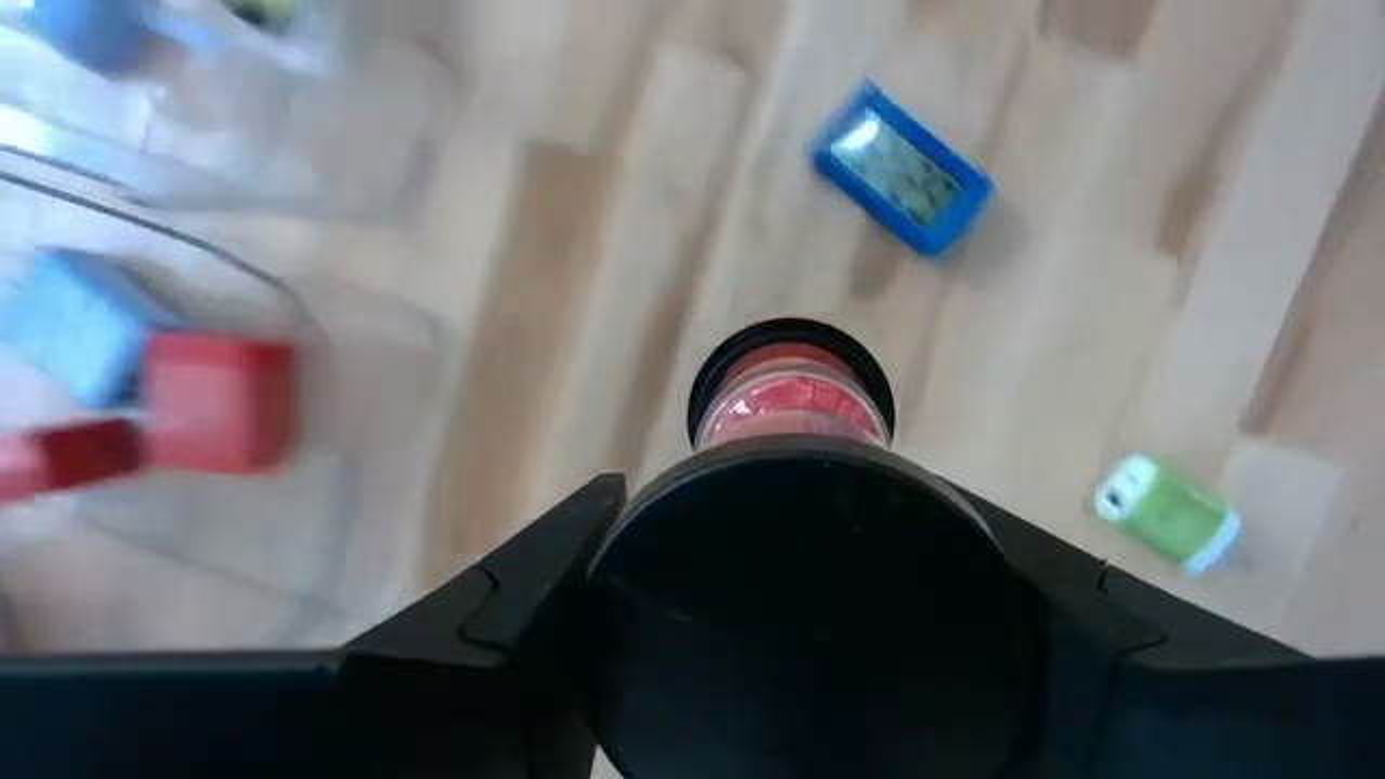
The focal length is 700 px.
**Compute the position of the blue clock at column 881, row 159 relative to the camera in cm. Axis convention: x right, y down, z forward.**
(7.0, -8.9, 26.4)

